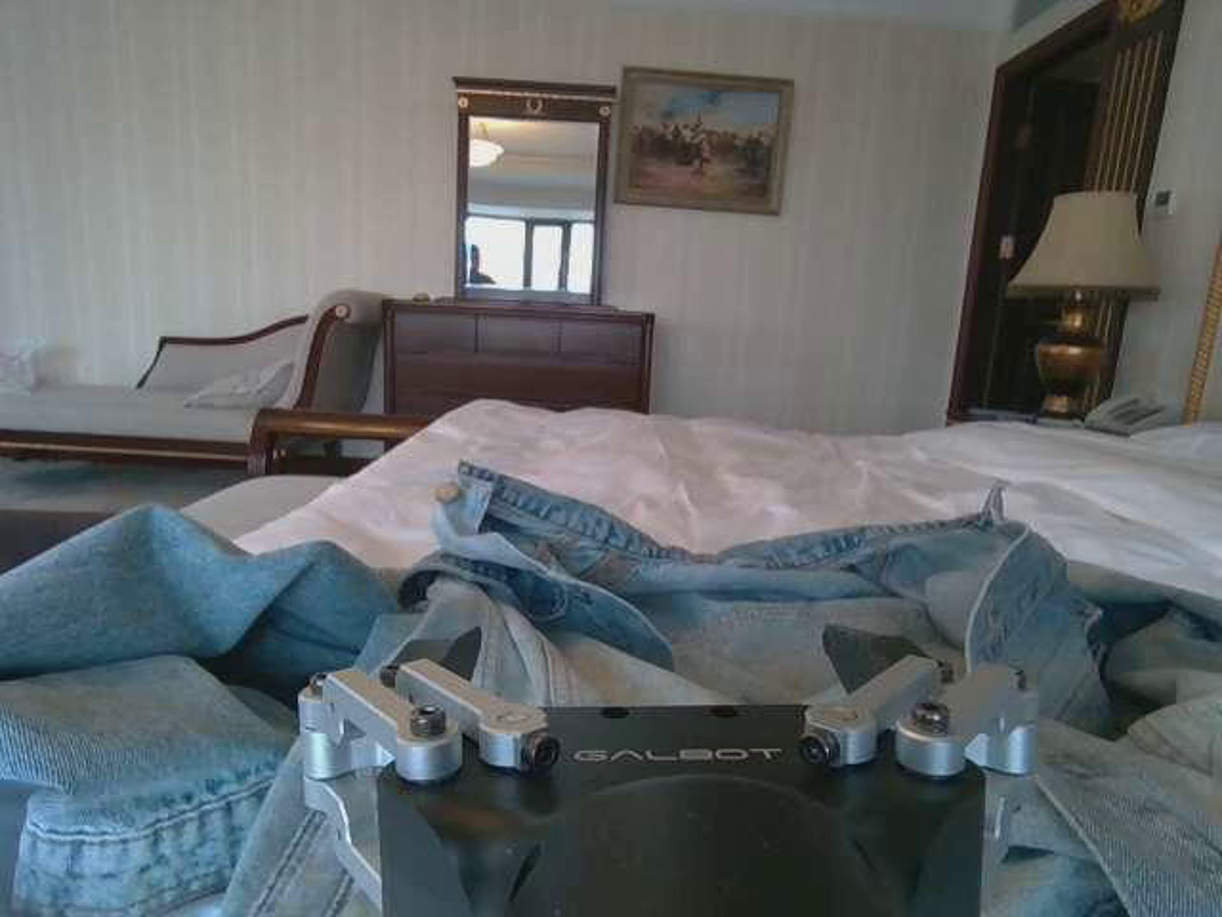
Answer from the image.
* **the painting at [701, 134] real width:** 79 centimeters
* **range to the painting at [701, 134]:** 352 centimeters
